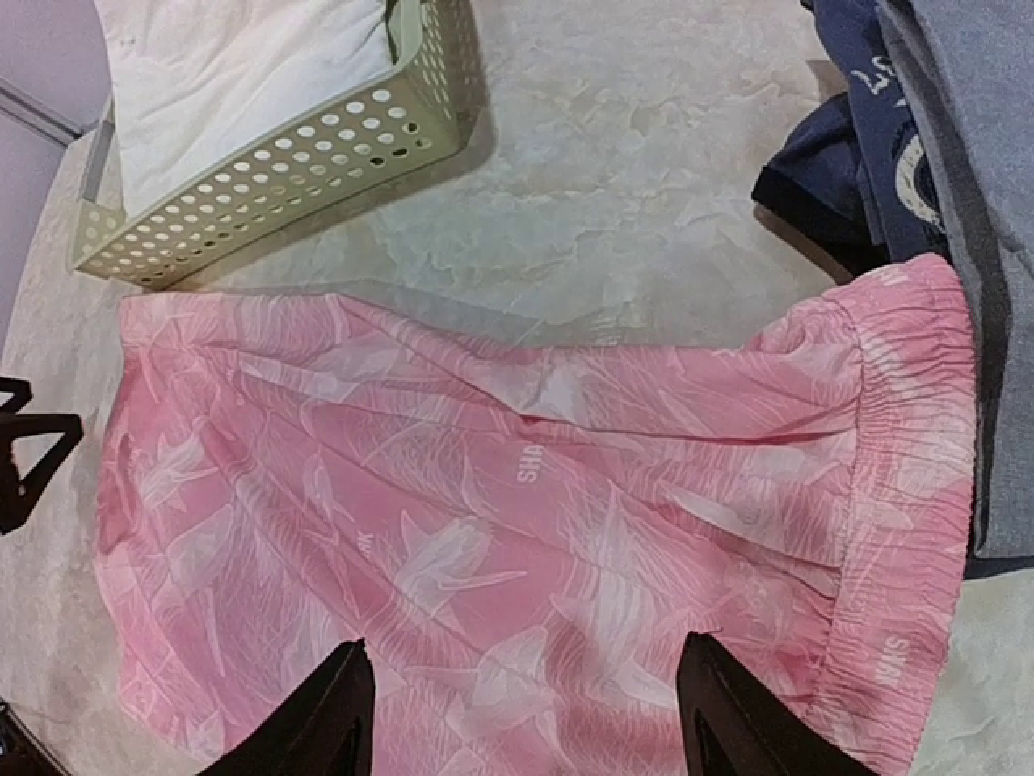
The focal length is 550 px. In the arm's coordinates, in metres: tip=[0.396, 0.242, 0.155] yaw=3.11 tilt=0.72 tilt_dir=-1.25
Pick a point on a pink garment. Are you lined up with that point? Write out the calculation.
Pink garment: pixel (332, 469)
Going straight down, the gripper lands at: (608, 591)
Error right in the picture ~ -0.133 m
Error up in the picture ~ 0.051 m
Picture right, in the arm's axes = (cos(yaw), sin(yaw)) = (cos(3.11), sin(3.11)) = (-1.000, 0.032)
Picture up, in the arm's axes = (-sin(yaw), cos(yaw)) = (-0.032, -1.000)
Move = error right * picture right + error up * picture up = -0.133 * (-1.000, 0.032) + 0.051 * (-0.032, -1.000) = (0.131, -0.055) m
Target = tip + move = (0.396, 0.242) + (0.131, -0.055) = (0.527, 0.187) m
Length of the move = sqrt(0.131**2 + (-0.055)**2) = 0.142 m
Lined up (within 0.02 m)? 0.142 >= 0.02, so no
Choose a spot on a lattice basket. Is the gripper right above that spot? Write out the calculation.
Lattice basket: pixel (393, 125)
Going straight down, the gripper lands at: (608, 591)
Error right in the picture ~ -0.093 m
Error up in the picture ~ 0.220 m
Picture right, in the arm's axes = (cos(yaw), sin(yaw)) = (cos(3.11), sin(3.11)) = (-1.000, 0.032)
Picture up, in the arm's axes = (-sin(yaw), cos(yaw)) = (-0.032, -1.000)
Move = error right * picture right + error up * picture up = -0.093 * (-1.000, 0.032) + 0.220 * (-0.032, -1.000) = (0.086, -0.223) m
Target = tip + move = (0.396, 0.242) + (0.086, -0.223) = (0.482, 0.019) m
Length of the move = sqrt(0.086**2 + (-0.223)**2) = 0.239 m
Lined up (within 0.02 m)? 0.239 >= 0.02, so no
